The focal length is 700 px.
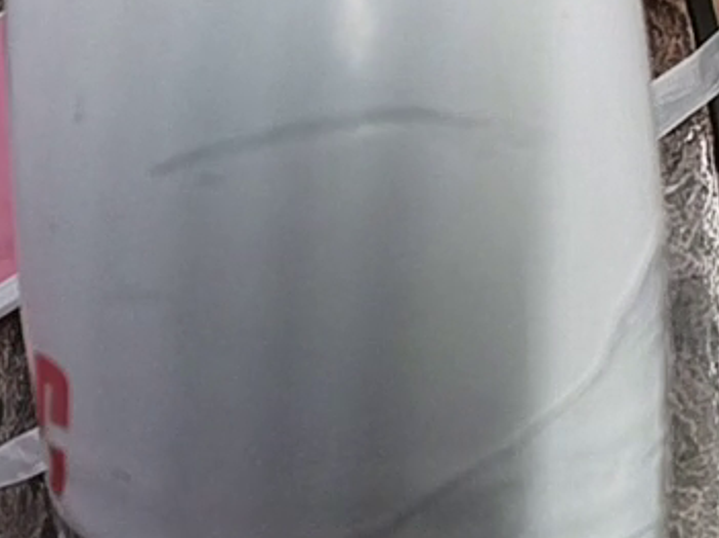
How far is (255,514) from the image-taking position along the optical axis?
0.045 m

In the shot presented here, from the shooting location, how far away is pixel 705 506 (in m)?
0.195

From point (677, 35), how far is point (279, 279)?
0.251 metres

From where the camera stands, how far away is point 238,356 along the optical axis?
0.144 ft

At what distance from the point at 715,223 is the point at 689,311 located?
0.033m

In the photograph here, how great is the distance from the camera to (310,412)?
0.146ft

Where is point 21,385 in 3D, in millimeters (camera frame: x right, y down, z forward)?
(-145, 51, 277)

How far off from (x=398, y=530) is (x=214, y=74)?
3.2 centimetres

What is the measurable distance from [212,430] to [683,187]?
0.221 meters

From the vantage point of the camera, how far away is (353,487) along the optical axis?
45 millimetres

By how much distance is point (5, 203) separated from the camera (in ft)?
0.971

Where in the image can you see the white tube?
(332,250)

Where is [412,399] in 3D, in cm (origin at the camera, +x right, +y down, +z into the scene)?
(0.3, 0.9, 4.6)

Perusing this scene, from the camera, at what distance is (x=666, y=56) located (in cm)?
23.9

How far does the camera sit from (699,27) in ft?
0.787
